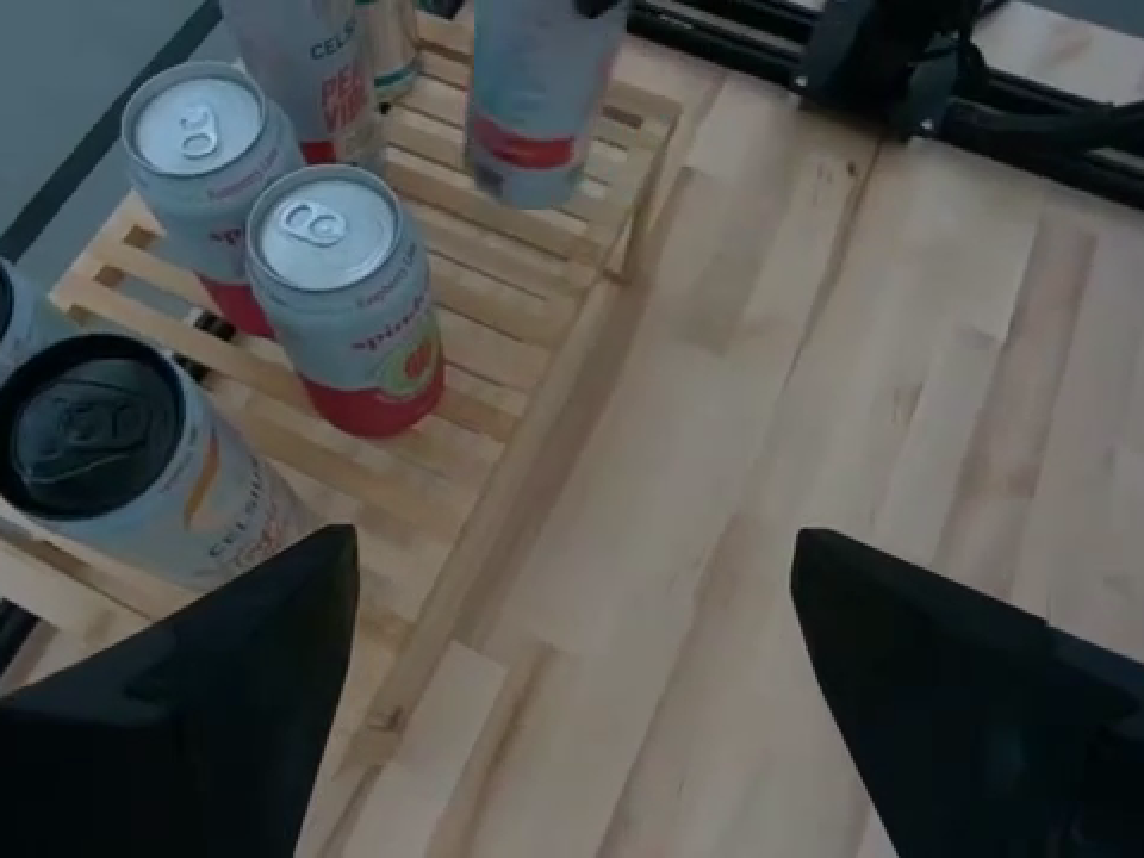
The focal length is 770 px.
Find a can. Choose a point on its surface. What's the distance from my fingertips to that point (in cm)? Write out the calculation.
Where the fingertips would meet: pixel (589, 570), depth ≈ 11.0 cm
Can: pixel (334, 239), depth ≈ 26.7 cm
Forward = object depth - fingertip depth = 26.7 - 11.0 = 15.7 cm
Right of the fingertips ≈ -7.4 cm
Down from the fingertips ≈ -8.7 cm
Distance = sqrt(forward^2 + right^2 + down^2) = sqrt(15.7^2 + (-7.4)^2 + (-8.7)^2) = 19.4 cm
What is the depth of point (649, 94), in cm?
44.3
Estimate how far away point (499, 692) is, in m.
0.484
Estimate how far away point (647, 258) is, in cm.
60.0
